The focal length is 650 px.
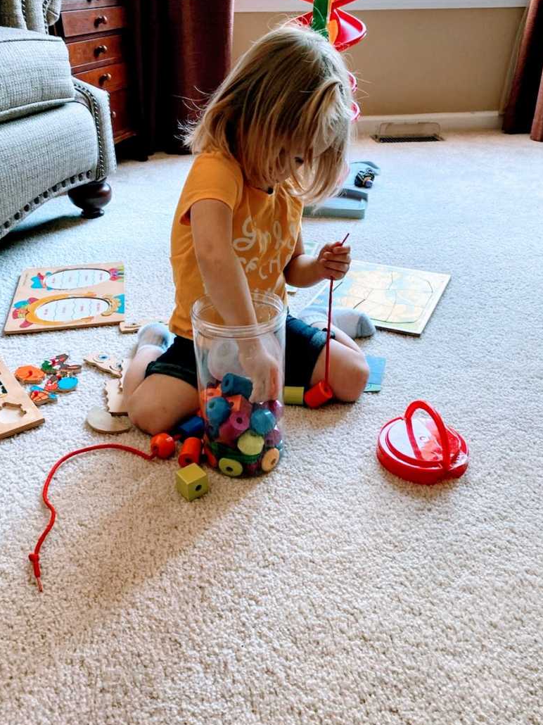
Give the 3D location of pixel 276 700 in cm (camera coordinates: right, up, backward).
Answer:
(0, -30, -56)

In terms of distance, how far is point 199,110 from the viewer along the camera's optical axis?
2.24 meters

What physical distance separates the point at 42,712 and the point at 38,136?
1.15m

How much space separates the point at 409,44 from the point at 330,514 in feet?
7.60

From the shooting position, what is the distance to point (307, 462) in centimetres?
85

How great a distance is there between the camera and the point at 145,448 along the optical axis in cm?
87

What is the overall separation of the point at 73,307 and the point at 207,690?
2.68 feet

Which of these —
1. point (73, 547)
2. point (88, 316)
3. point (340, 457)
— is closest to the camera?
point (73, 547)

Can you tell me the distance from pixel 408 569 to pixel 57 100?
128 centimetres

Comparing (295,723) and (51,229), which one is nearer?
(295,723)

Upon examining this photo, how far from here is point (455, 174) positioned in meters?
2.08

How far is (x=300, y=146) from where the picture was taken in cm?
76

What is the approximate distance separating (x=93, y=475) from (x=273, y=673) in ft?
1.18

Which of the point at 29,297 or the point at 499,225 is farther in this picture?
the point at 499,225

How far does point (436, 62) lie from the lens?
2.58 m

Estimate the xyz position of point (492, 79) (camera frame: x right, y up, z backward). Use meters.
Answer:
(0.90, 1.15, -2.64)

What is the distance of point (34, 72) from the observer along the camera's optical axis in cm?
134

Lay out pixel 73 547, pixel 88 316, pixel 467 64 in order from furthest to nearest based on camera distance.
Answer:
pixel 467 64
pixel 88 316
pixel 73 547

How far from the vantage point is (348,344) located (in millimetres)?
1028

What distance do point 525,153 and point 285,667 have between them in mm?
2181

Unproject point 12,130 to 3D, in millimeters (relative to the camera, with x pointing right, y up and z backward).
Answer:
(-522, 467, -1303)

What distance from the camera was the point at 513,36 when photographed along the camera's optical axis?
2.57m

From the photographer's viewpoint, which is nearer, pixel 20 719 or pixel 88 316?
pixel 20 719
